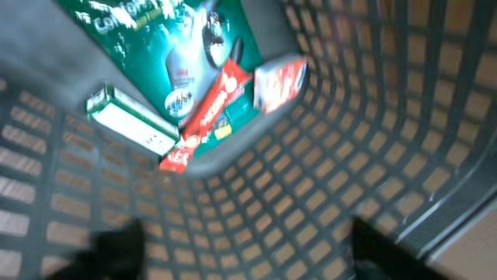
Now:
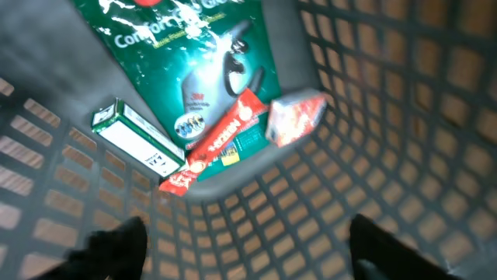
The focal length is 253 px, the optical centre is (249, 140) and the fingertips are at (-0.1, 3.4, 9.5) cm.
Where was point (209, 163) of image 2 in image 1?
[203, 137]
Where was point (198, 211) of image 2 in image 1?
[200, 186]
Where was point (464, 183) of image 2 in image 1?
[439, 120]
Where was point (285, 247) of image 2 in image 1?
[284, 206]
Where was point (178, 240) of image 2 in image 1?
[184, 211]
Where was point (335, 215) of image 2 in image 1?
[328, 169]
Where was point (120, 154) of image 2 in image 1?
[117, 138]
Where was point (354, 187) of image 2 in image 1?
[342, 141]
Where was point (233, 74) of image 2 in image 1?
[213, 47]
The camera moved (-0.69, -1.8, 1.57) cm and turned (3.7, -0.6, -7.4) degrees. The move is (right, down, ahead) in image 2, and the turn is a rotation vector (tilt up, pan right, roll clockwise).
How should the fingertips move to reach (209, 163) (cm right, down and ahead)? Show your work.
Same point in image 1: (203, 137)
Lens distortion: small
Without the rotation = (203, 137) rotated by (-3.7, 0.6, 7.4) degrees = (205, 148)
Disparity in y = 148 - 163 = -15 px
Pixels from centre = 148 - 140 = 8 px
Depth = (focal length * move down - pixels from centre * move ahead) / disparity = (253 * (-1.8) - 8 * 1.57) / (-15) = (-455.4 - 12.56) / (-15) = -467.96 / (-15) = 31.2 cm
Right of the camera = (x - centre x) * depth / focal length = (209 - 249) * 31.2 / 253 = -4.9 cm
Down from the camera = (y - centre y) * depth / focal length = (163 - 140) * 31.2 / 253 = 2.8 cm
From the fingertips = (right, down, depth) - fingertips = (-4.9, 2.8, 31.2) - (-0.1, 3.4, 9.5) = (-4.8, -0.6, 21.7) cm
Between the fingers? no
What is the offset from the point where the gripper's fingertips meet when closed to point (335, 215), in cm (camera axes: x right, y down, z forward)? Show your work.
Same point in image 1: (328, 169)
Lens distortion: small
Without the rotation = (328, 169) rotated by (-3.7, 0.6, 7.4) degrees = (326, 196)
Disparity in y = 196 - 215 = -19 px
Pixels from centre = 196 - 140 = 56 px
Depth = (focal length * move down - pixels from centre * move ahead) / disparity = (253 * (-1.8) - 56 * 1.57) / (-19) = (-455.4 - 87.92) / (-19) = -543.32 / (-19) = 28.6 cm
Right of the camera ~ 9.9 cm
Down from the camera ~ 8.5 cm
From the fingertips = (right, down, depth) - fingertips = (9.9, 8.5, 28.6) - (-0.1, 3.4, 9.5) = (10.0, 5.1, 19.1) cm
Between the fingers? no
